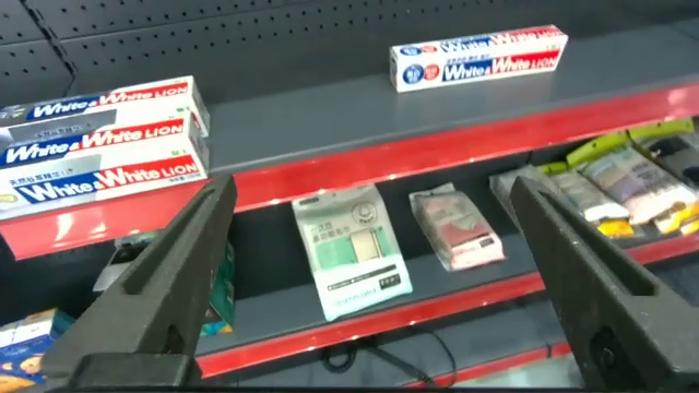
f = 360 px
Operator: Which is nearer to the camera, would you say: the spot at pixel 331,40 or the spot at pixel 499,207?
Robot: The spot at pixel 331,40 is closest.
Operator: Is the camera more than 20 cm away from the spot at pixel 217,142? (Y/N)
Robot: Y.
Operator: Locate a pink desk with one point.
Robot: There isn't a pink desk in this view.
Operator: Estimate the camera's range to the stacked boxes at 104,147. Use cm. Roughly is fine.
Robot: Roughly 30 cm from the viewpoint.
